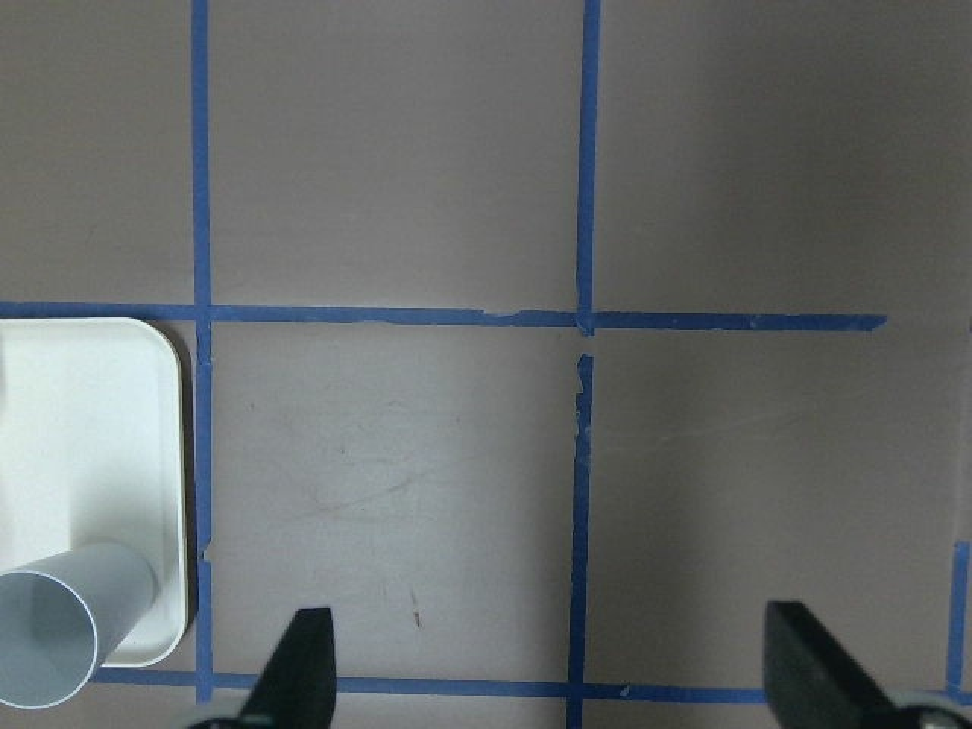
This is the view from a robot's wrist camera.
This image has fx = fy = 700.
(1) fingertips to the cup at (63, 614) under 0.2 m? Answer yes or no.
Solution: no
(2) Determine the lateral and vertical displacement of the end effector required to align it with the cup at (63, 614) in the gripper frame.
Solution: left: 0.275 m, then down: 0.122 m
